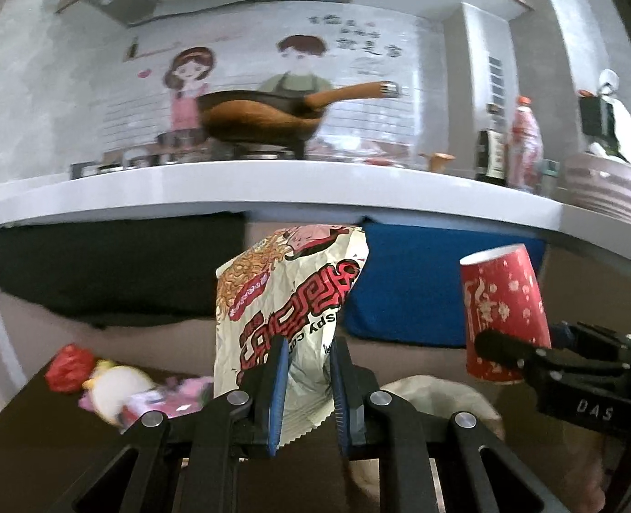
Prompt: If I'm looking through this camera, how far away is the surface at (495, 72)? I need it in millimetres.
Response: 627mm

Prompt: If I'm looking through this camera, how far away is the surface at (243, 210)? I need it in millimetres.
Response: 376mm

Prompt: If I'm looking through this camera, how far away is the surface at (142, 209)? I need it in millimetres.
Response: 364mm

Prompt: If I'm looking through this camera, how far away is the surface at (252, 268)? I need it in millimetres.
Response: 161mm

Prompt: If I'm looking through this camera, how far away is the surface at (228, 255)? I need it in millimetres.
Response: 371mm

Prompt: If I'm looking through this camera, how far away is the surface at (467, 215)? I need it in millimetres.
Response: 358mm

